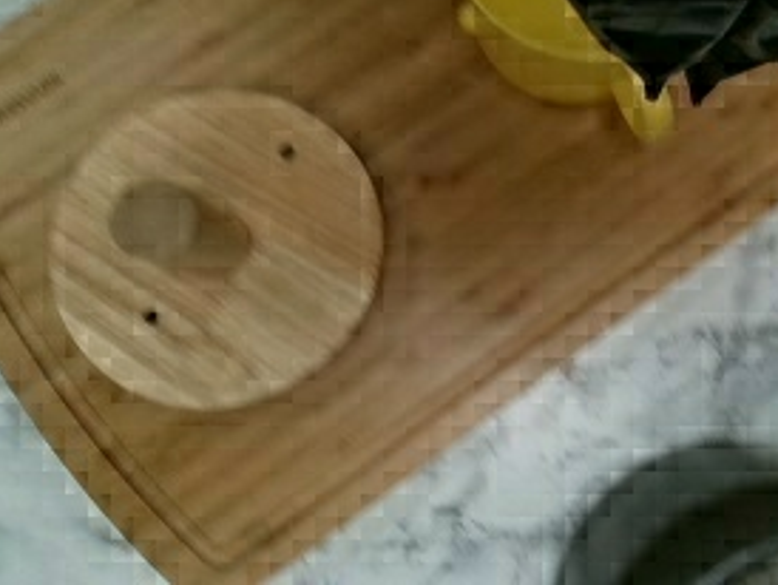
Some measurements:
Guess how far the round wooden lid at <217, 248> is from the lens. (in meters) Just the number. 0.345
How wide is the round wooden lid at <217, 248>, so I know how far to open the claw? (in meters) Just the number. 0.142
